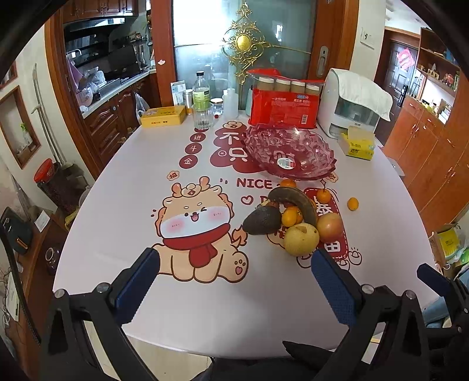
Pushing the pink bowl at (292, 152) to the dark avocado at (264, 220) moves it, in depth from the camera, closer
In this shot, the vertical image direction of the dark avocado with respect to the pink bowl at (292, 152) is down.
